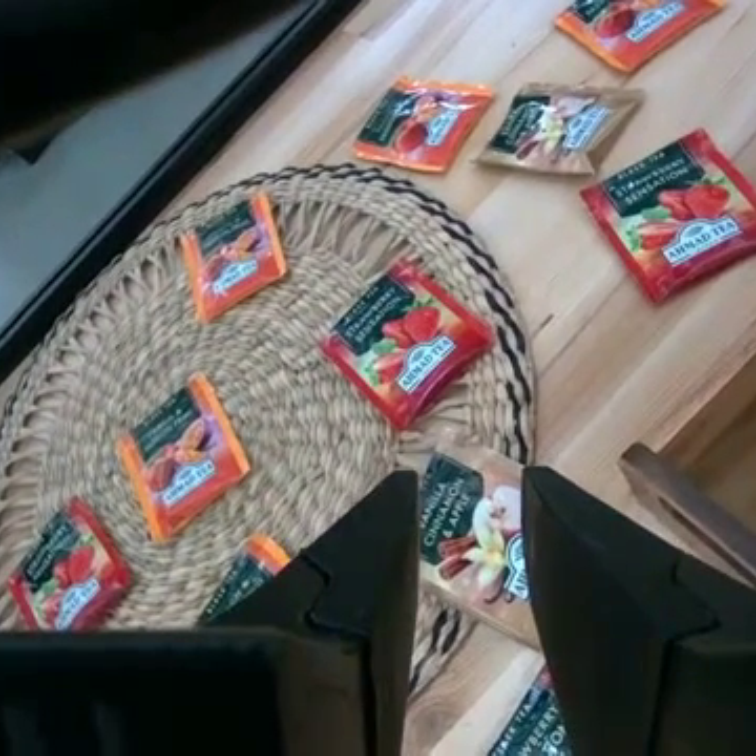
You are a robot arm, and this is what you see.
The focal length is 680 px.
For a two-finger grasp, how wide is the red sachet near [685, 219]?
about 63 millimeters
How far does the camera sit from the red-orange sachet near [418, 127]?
about 408 millimeters
